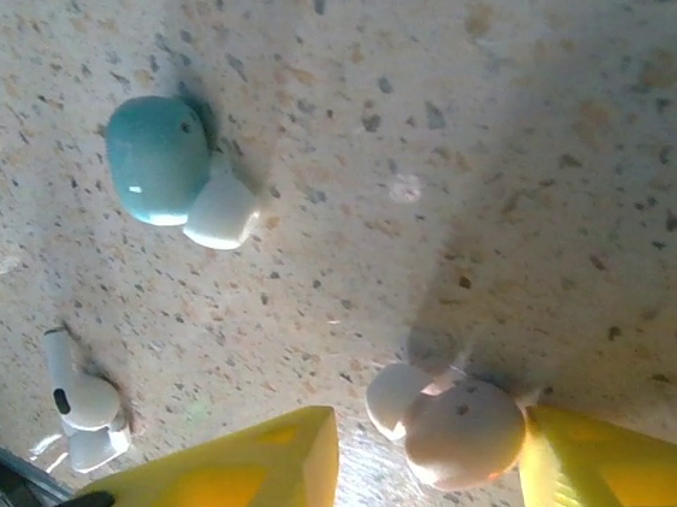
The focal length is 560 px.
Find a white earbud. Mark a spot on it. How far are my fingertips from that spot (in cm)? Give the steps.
Where the fingertips would meet: pixel (428, 433), depth ≈ 9.3 cm
White earbud: pixel (85, 400), depth ≈ 16.2 cm
Ahead = object depth - fingertip depth = 16.2 - 9.3 = 6.9 cm
Right of the fingertips ≈ -10.0 cm
Down from the fingertips ≈ 1.6 cm
Distance = sqrt(ahead^2 + right^2 + down^2) = sqrt(6.9^2 + (-10.0)^2 + 1.6^2) = 12.3 cm
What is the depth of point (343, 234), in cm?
9.0
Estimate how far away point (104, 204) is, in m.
0.120
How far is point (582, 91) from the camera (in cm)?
6.1
